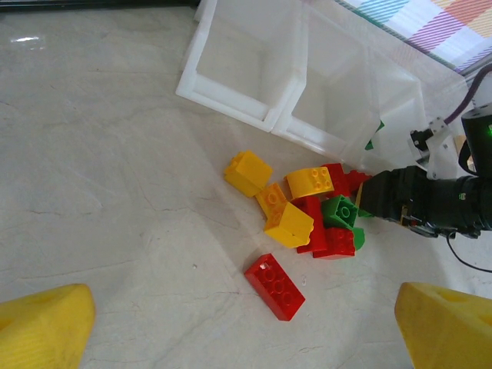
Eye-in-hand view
Question: If the robot visits the yellow brick seen at 248,173 first and then the green brick seen at 339,211, which way does it travel between them, left or right?
Answer: Right

Question: Supposing the image were spun a quarter turn four times, would the yellow brick seen at 248,173 lie to the left or right of the green brick seen at 339,211?
Answer: Left

